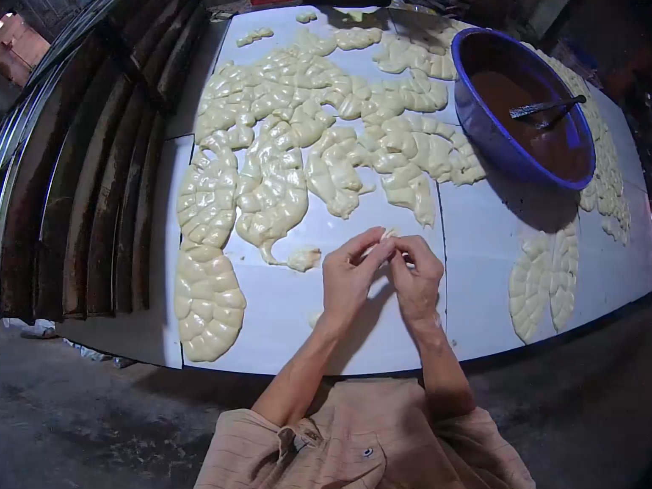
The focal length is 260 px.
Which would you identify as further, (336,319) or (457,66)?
(457,66)

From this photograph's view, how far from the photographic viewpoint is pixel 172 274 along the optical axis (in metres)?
0.43

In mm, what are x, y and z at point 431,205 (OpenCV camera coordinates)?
(198, -73, 455)

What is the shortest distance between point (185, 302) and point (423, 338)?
40.4 cm

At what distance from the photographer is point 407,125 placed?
0.48 meters

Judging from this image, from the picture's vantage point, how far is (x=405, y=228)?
46.2 cm

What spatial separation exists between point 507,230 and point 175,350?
0.71 metres

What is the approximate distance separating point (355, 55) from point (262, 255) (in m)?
0.52

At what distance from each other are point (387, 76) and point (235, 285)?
549 mm

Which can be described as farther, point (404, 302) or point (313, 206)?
point (313, 206)

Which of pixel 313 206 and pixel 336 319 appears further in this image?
pixel 313 206

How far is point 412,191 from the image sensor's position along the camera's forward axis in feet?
1.49

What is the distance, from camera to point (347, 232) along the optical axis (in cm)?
45.6

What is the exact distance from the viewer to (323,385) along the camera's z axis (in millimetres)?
441

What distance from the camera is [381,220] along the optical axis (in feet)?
1.52

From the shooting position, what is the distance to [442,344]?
1.074ft

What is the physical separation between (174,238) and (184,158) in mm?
174

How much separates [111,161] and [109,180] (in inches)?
1.34

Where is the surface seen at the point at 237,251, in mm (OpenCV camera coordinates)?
(-157, 11, 443)

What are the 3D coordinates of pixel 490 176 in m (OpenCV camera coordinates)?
(0.349, -0.143, 0.456)

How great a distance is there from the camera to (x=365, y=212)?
1.520 ft
